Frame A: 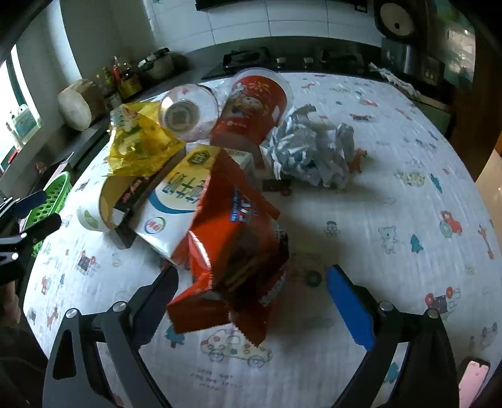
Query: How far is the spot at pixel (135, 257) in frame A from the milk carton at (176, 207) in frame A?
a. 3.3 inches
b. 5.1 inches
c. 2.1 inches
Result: a
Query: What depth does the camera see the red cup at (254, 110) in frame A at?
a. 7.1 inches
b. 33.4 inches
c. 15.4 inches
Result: a
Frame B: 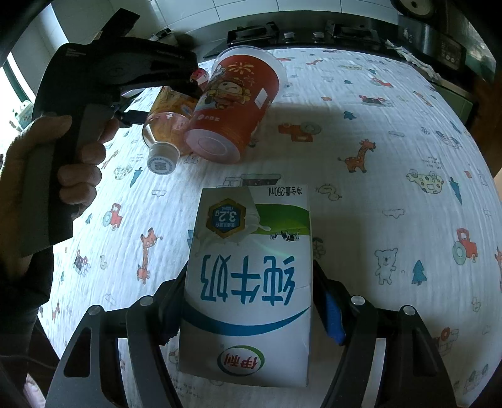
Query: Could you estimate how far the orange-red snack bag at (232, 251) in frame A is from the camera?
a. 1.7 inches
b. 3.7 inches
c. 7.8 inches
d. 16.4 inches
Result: b
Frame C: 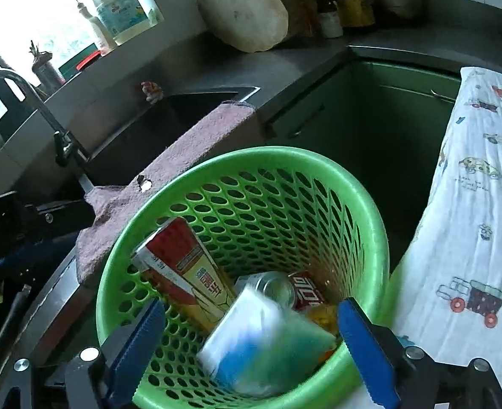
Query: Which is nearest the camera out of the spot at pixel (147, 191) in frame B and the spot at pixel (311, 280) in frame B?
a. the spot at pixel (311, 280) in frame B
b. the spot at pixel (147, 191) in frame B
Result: a
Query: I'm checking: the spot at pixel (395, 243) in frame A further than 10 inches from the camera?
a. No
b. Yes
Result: a
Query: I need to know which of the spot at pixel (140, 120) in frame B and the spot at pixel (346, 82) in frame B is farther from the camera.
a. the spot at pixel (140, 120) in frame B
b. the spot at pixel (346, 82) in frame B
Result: b
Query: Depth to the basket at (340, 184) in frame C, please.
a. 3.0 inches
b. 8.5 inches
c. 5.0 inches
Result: b
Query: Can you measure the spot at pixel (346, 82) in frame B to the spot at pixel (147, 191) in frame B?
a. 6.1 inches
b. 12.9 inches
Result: b
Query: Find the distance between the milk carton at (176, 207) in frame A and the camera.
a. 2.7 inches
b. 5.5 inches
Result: b
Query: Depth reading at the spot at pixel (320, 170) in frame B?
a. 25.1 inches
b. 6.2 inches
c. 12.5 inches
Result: b
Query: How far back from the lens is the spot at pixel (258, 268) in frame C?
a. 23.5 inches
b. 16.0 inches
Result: b
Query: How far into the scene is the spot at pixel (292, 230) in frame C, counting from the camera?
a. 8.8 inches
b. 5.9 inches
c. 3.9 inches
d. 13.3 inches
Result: d
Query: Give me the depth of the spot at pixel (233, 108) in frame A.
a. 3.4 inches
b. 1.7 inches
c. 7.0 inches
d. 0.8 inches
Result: c
